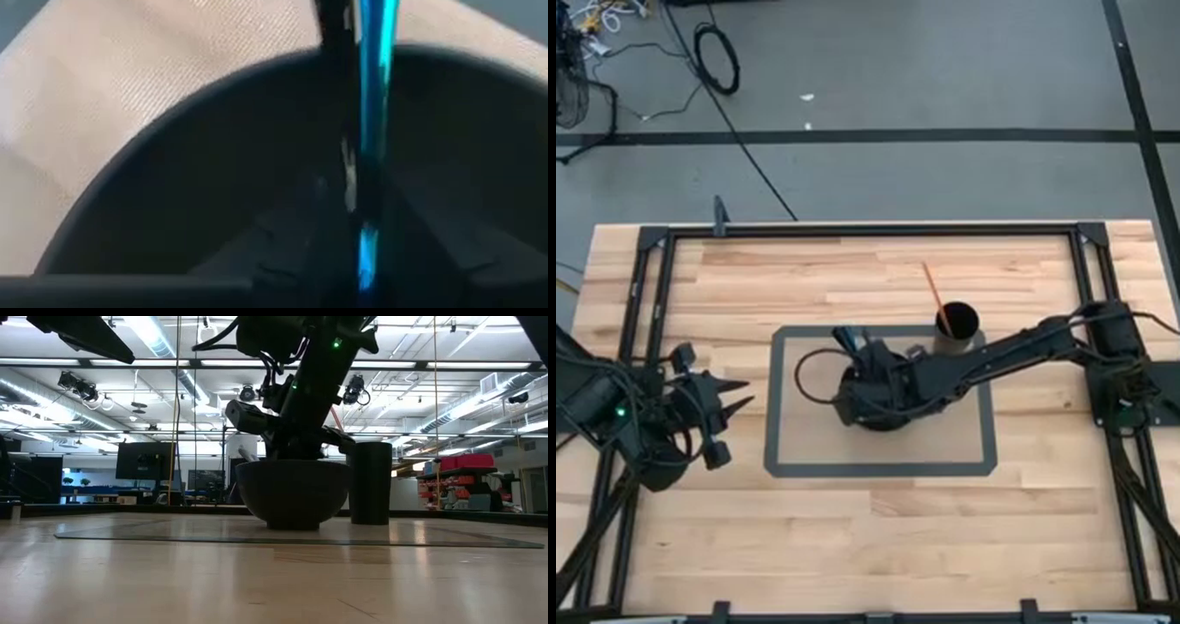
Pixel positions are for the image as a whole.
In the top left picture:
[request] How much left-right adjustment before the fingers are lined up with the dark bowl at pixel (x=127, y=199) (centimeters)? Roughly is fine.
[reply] Left 5 cm.
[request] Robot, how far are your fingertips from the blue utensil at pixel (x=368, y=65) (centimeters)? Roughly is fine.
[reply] ~3 cm.
